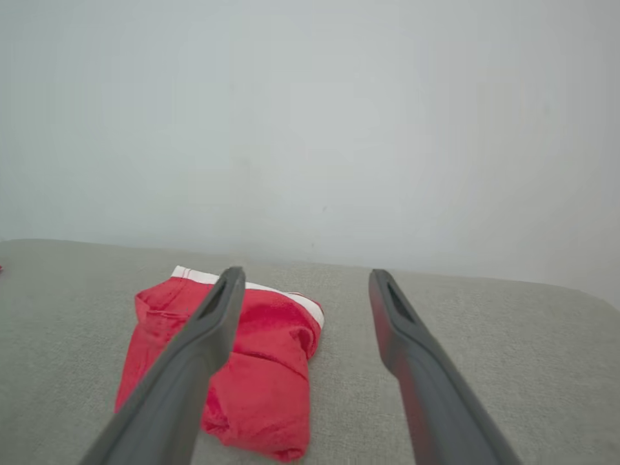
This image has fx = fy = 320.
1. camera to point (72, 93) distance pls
675 mm.
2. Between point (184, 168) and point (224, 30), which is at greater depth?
Point (184, 168).
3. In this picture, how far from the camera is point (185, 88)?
618 mm.
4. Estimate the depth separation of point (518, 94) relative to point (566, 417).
255 mm.
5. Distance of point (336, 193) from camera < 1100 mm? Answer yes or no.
Yes.
